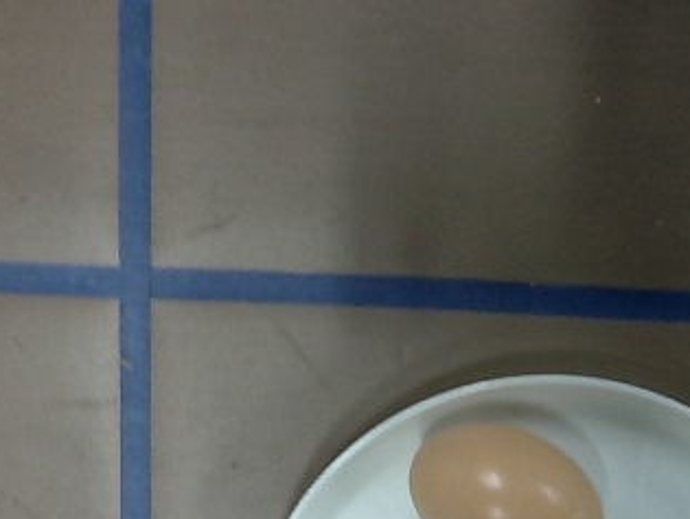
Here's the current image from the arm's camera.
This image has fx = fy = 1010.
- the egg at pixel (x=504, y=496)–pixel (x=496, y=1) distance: 14.4 centimetres
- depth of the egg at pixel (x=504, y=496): 28.3 centimetres
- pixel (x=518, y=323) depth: 31.2 centimetres
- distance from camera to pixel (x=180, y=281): 31.7 centimetres
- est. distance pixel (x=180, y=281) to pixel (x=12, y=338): 5.7 centimetres
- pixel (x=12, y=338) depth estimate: 32.2 centimetres
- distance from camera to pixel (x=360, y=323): 31.5 centimetres
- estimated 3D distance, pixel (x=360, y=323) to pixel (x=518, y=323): 4.9 centimetres
